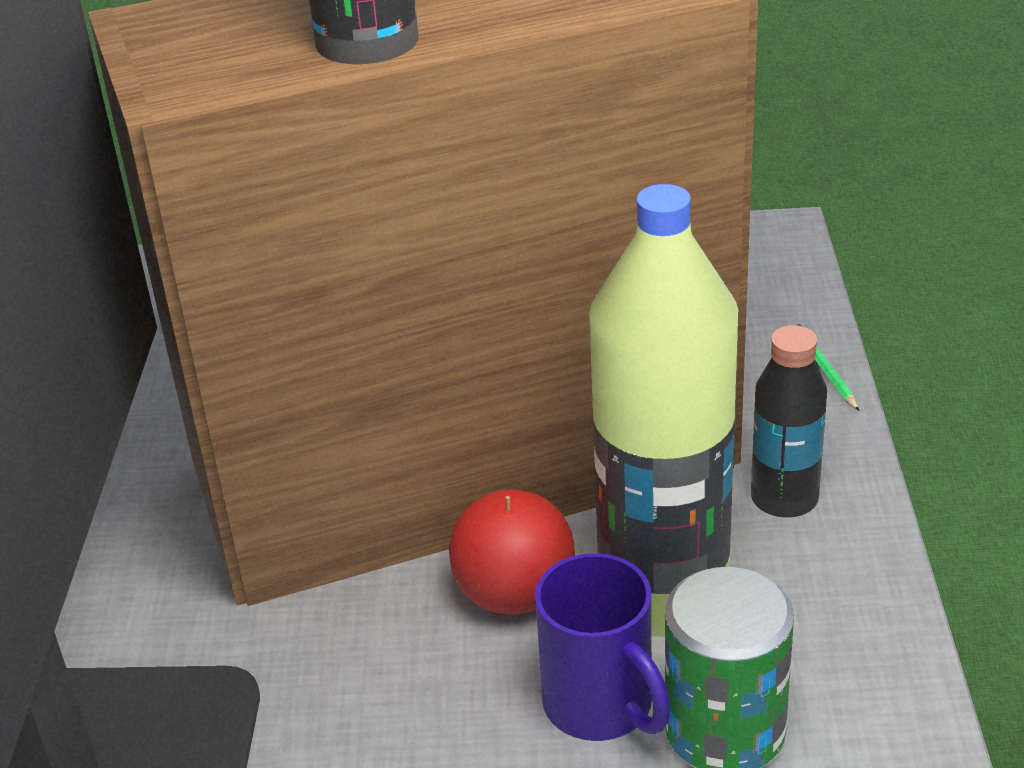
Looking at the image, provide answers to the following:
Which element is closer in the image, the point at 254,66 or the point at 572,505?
the point at 254,66

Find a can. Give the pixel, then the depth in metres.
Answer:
(728, 668), 0.926 metres

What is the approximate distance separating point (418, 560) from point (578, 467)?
0.427 ft

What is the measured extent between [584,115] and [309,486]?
30.5 centimetres

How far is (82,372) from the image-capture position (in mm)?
968

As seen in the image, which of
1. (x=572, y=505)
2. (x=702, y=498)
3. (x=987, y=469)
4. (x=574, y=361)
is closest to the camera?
(x=702, y=498)

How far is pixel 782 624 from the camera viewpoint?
935 millimetres

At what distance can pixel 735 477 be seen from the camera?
1.201 metres

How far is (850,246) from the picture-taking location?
274.7 centimetres

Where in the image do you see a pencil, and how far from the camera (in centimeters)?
(835,378), 127.3 centimeters

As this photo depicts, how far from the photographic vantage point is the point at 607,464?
1014mm

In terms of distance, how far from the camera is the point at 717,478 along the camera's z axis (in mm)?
1012

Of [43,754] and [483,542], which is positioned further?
[483,542]

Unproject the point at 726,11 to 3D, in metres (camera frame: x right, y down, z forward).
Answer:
(0.128, -0.223, 0.980)

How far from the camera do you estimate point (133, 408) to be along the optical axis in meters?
1.307

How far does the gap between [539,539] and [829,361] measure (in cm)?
35.7

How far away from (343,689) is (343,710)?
0.018m

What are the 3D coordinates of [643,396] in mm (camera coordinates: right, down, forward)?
(77, 7, 960)

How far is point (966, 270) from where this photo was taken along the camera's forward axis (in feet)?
8.768
